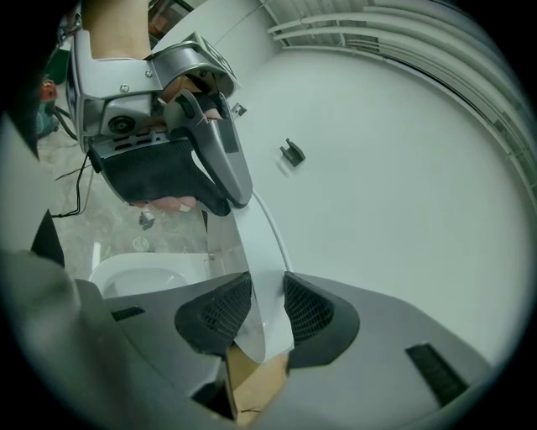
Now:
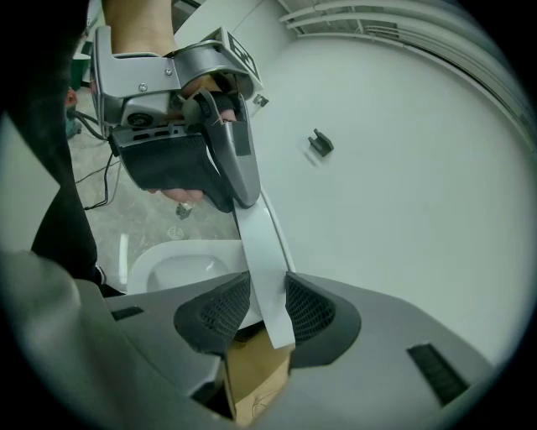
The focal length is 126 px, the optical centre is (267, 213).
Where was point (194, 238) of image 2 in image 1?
[160, 249]
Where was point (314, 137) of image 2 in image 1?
[286, 147]
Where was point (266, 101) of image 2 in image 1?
[244, 110]
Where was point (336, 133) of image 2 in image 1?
[309, 143]
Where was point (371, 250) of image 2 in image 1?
[343, 262]
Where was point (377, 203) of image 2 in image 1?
[348, 213]
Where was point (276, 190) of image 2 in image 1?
hidden
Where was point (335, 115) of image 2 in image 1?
[308, 125]
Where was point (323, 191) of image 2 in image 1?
[293, 202]
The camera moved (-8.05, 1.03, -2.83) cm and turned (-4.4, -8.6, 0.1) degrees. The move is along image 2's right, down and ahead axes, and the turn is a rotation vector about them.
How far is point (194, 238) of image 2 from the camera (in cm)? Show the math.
Match in image 1: (160, 249)
Lens distortion: too large to triangulate
Estimated depth ≈ 89.1 cm
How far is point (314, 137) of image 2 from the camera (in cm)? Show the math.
Match in image 1: (286, 147)
Lens distortion: too large to triangulate
Estimated depth ≈ 85.0 cm
